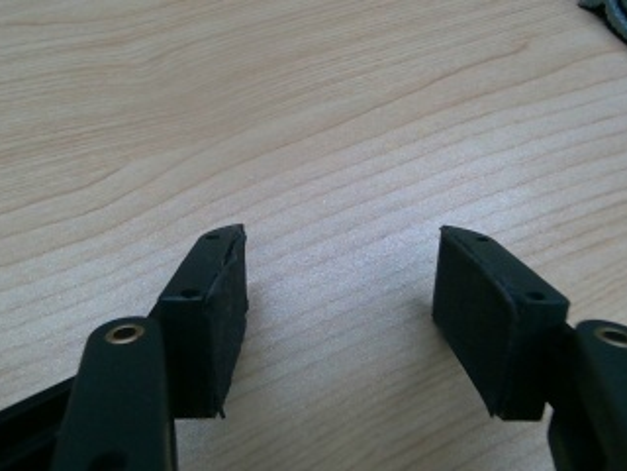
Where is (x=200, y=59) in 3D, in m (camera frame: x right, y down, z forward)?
(-0.042, -0.066, 0.157)

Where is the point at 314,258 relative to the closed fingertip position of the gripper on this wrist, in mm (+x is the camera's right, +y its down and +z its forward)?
(-6, 0, 2)

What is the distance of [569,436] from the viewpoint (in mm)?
63

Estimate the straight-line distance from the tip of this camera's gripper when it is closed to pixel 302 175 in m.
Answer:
0.031

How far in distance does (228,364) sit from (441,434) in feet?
0.164

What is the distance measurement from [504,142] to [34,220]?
0.145 meters

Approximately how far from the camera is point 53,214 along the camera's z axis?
4.69 inches

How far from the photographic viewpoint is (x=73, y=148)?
0.435 feet

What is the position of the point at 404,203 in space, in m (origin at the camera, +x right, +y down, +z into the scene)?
(0.026, -0.009, 0.125)

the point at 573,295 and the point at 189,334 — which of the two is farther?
the point at 573,295

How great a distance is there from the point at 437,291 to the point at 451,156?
5.9 cm

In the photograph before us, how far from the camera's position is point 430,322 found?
4.16 inches

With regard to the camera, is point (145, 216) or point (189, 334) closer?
point (189, 334)

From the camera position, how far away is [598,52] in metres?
0.165

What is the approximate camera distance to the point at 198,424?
0.091 metres

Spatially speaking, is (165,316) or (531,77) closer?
(165,316)

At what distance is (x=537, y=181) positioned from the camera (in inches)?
5.12

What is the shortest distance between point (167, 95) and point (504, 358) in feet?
0.433

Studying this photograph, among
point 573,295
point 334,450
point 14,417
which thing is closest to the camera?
point 14,417

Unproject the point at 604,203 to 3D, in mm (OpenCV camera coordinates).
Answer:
(85, -9, 126)

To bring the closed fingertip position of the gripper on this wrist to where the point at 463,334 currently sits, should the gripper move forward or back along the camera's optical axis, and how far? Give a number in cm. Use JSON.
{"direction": "back", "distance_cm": 3.2}

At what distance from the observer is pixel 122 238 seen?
0.116m

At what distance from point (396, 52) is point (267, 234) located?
0.093 m

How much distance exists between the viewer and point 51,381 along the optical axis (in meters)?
0.095

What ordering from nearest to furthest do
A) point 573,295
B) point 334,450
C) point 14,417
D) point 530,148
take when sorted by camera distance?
point 14,417, point 334,450, point 573,295, point 530,148

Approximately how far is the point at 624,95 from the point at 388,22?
0.089 meters

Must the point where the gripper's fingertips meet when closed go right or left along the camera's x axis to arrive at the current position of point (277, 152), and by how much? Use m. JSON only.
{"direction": "left", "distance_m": 0.018}
